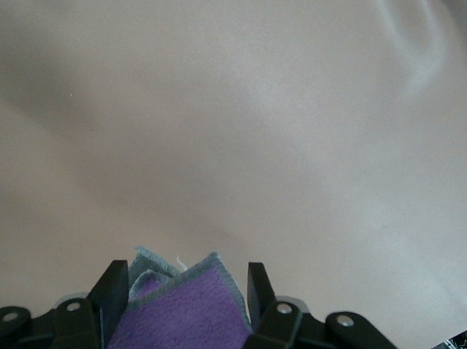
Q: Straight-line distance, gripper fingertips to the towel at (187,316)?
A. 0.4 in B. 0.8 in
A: B
